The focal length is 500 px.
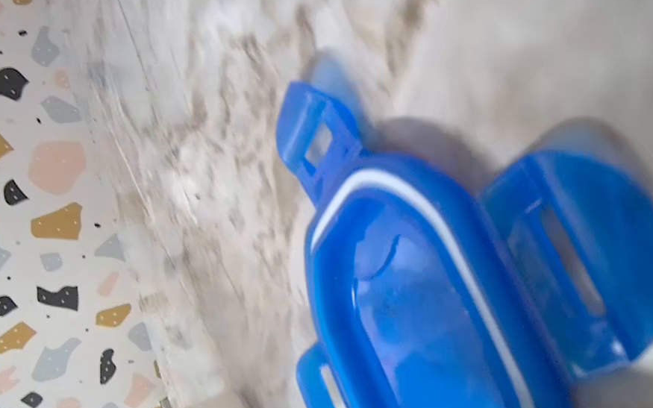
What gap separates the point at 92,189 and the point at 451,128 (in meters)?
0.671

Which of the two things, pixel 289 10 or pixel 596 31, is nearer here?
pixel 596 31

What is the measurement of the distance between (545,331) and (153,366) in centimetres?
73.8

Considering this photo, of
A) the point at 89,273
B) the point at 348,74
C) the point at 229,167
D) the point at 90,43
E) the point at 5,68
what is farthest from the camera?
the point at 89,273

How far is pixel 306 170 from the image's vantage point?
0.443 feet

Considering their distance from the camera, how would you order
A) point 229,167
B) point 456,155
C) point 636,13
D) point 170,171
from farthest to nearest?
point 170,171
point 229,167
point 456,155
point 636,13

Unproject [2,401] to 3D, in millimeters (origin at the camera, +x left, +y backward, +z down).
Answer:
(368, -674, 222)

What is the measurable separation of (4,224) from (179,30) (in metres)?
0.538

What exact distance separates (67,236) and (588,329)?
70.6 centimetres

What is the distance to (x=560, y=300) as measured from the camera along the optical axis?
72 mm

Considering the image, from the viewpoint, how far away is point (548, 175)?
0.227ft

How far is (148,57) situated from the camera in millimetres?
276

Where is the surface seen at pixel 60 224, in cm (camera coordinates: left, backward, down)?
(30.4, -68.3, 2.7)

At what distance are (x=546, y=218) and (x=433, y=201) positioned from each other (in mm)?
21

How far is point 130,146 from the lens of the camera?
392mm

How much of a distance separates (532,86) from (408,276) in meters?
0.047

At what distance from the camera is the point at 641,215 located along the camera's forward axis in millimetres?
59

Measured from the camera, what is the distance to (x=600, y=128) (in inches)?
2.49

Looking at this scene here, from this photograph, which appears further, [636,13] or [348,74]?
[348,74]

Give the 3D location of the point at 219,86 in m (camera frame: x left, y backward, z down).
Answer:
(0.035, -0.196, -0.038)

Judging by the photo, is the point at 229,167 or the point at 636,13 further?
the point at 229,167

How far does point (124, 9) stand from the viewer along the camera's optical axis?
0.970ft

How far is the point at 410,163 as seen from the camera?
0.306 feet
